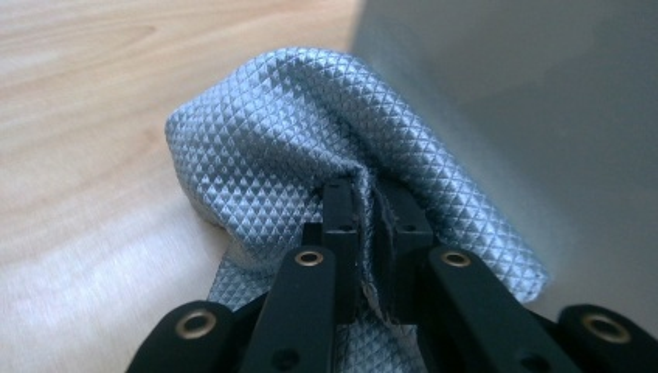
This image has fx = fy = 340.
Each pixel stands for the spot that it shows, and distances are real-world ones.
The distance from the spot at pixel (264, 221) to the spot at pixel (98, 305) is 4 inches.
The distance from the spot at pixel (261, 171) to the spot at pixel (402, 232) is 2 inches.
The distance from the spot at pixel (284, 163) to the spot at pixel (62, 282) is 4 inches.
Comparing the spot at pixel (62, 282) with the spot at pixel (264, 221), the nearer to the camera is the spot at pixel (264, 221).
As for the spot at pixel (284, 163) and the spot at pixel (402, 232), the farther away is the spot at pixel (284, 163).
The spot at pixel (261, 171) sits 4 inches from the camera.
